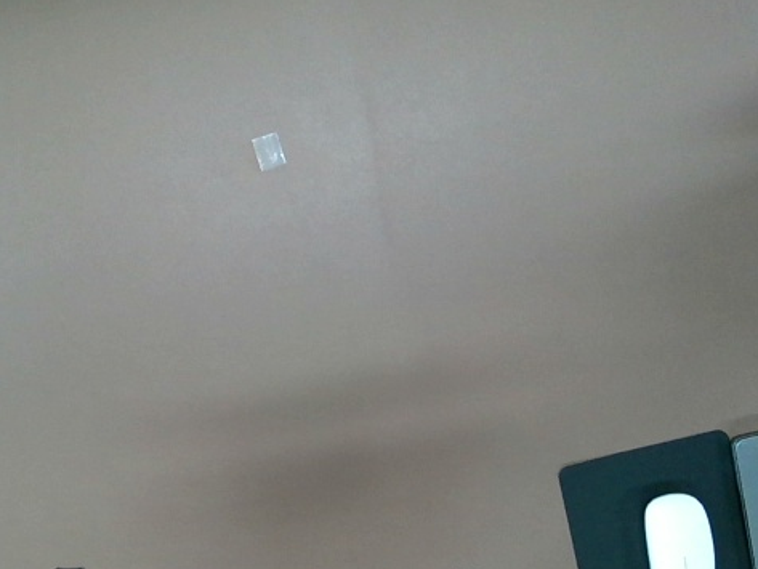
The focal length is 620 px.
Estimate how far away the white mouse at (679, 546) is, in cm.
56.4
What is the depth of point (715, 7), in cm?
52.5
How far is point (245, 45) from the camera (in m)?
0.552
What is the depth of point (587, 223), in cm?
56.2
